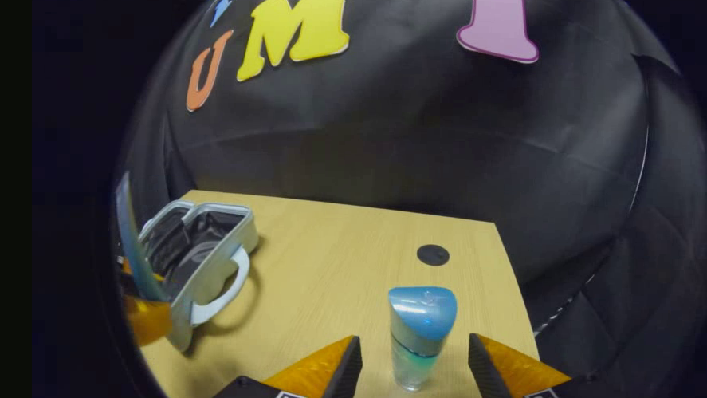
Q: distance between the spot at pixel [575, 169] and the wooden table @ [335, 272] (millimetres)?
~579mm.
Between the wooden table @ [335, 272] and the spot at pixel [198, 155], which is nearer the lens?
The wooden table @ [335, 272].
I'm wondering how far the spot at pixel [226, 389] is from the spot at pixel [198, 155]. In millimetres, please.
~847mm.
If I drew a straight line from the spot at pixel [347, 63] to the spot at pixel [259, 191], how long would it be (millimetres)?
~447mm.
